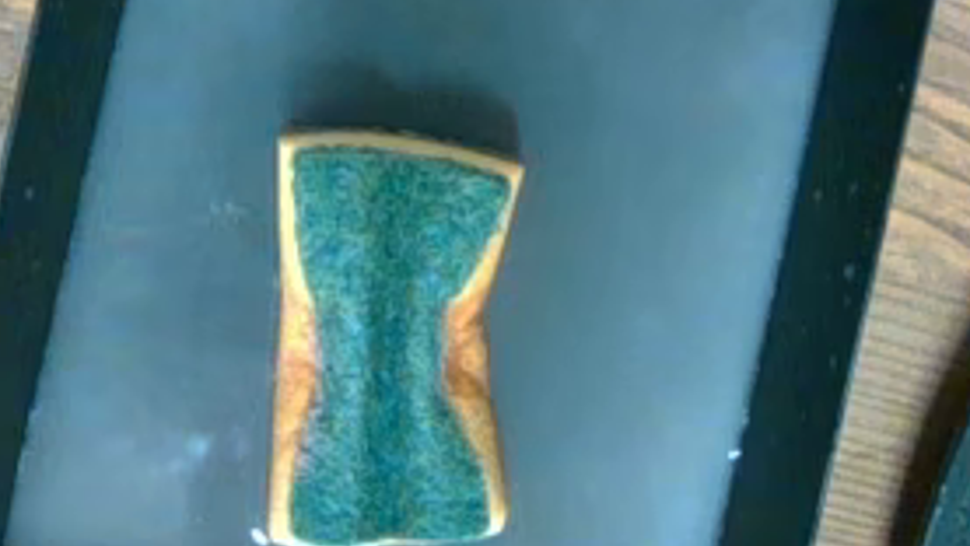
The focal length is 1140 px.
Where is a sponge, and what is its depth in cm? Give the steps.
Position in the image: (393, 201)
Edge pixels: (386, 544), (401, 138)
Apparent size = √((401 - 386)² + (544 - 138)²) = 406 px
True size ≈ 9.0 cm
Depth = focal length × true size / apparent size = 1140 × 9.0 / 406 = 25.3 cm
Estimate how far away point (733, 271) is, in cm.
30.4
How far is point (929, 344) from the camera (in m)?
0.323
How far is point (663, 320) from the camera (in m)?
0.300
